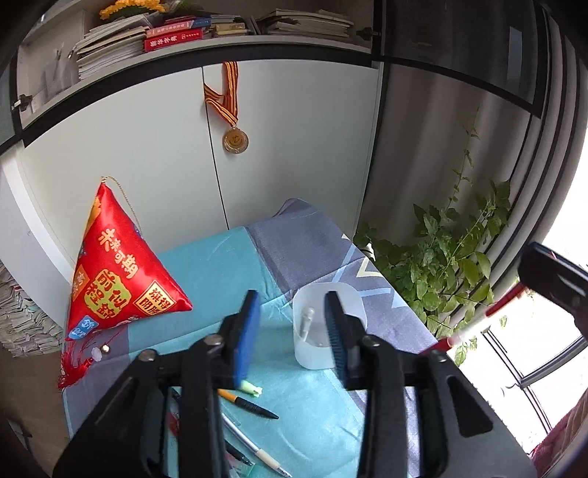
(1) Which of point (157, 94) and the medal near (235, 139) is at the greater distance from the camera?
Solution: the medal near (235, 139)
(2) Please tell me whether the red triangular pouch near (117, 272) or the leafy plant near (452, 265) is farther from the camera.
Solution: the leafy plant
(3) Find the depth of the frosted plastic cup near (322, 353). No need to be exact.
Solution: around 19 centimeters
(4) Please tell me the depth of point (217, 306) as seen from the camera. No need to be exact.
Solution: around 30 centimeters
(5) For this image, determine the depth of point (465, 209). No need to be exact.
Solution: around 49 centimeters
